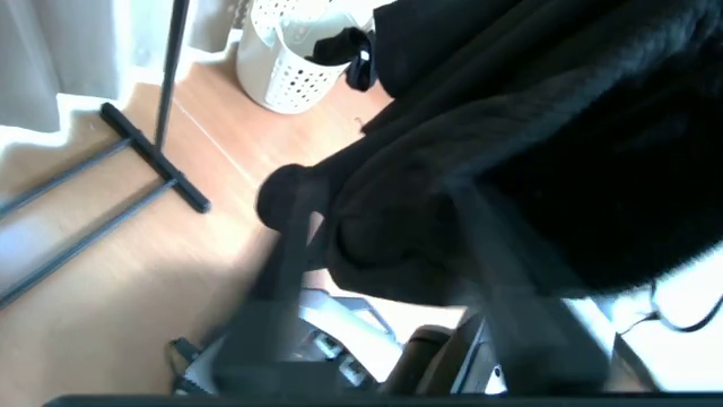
Depth of the spot at pixel (190, 244) from the viewer?
A) 1022 mm
B) 1643 mm
C) 636 mm
A
The spot at pixel (171, 257) from the spot at pixel (190, 244), distance?
A) 59 mm
B) 117 mm
A
I want to know how far the spot at pixel (295, 91) is from the camera.
A) 1165 mm
B) 2554 mm
C) 531 mm
D) 5601 mm
A
how far away is the spot at pixel (207, 105) from the camera in this shot
A) 1195 mm
B) 236 mm
C) 405 mm
D) 696 mm
A
